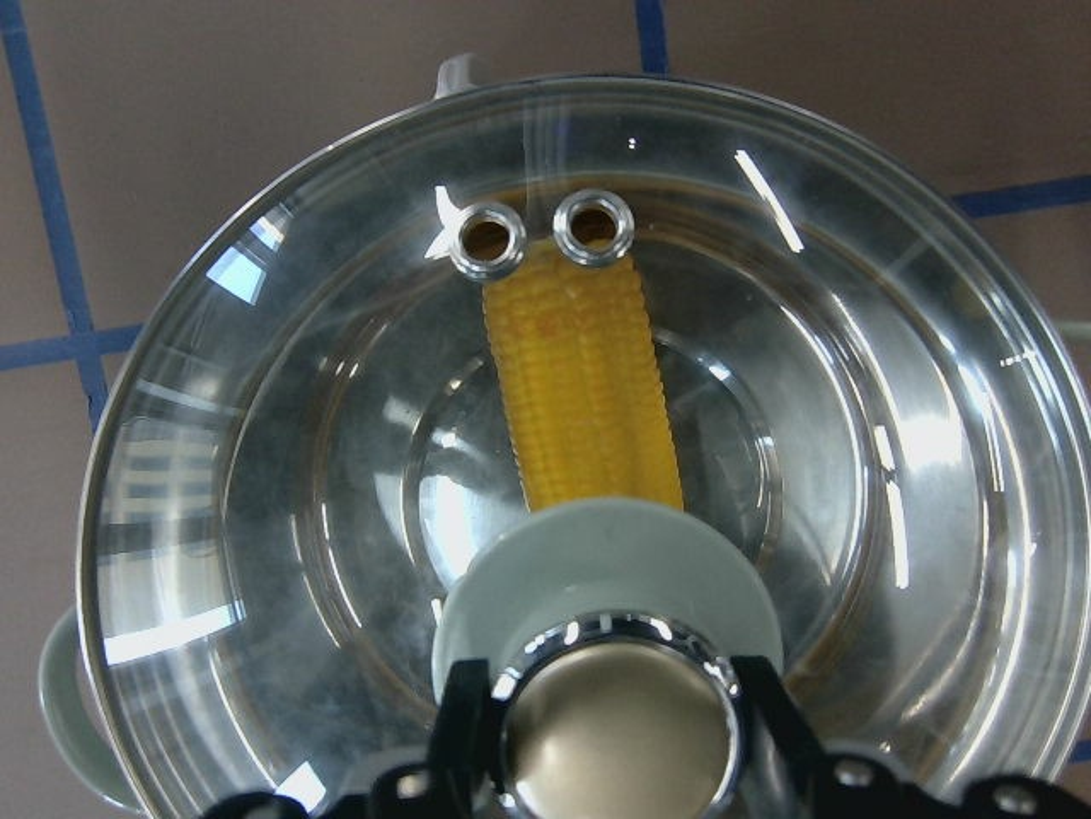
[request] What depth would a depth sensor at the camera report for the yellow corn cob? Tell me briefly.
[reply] Somewhere near 217 mm.
